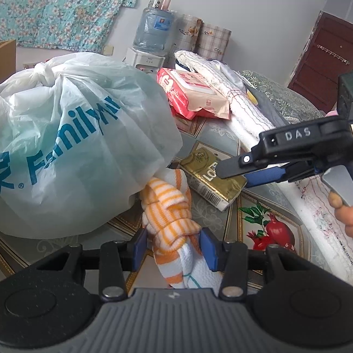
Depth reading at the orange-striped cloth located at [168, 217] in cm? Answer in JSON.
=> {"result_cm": 13.8}
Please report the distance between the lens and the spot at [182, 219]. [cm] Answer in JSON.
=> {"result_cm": 13.7}
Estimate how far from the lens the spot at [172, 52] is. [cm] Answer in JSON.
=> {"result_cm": 151.4}
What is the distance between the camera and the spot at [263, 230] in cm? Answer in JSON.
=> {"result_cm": 22.9}
